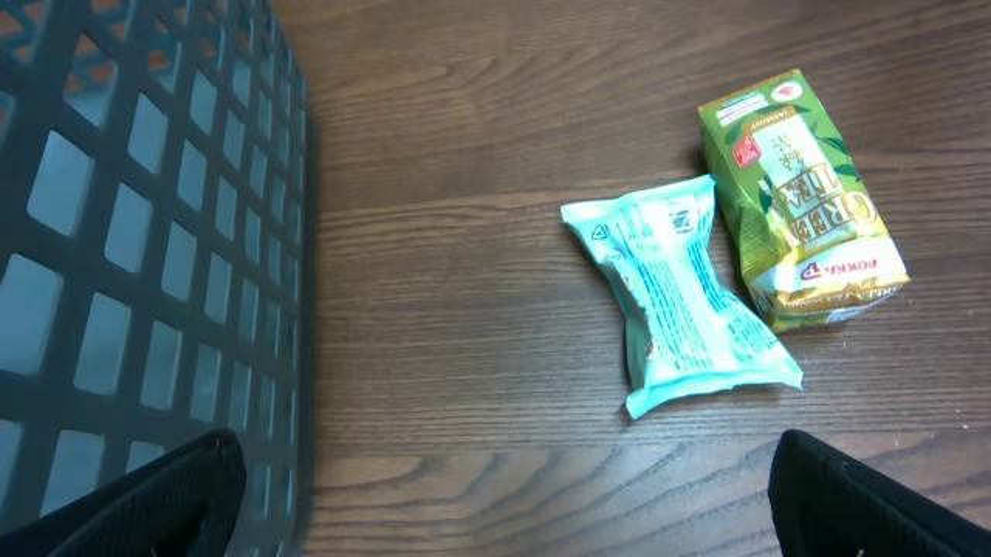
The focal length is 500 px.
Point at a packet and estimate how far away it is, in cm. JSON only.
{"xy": [703, 348], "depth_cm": 23.6}
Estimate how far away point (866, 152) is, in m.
0.301
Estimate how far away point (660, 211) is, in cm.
27.4
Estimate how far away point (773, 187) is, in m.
0.250
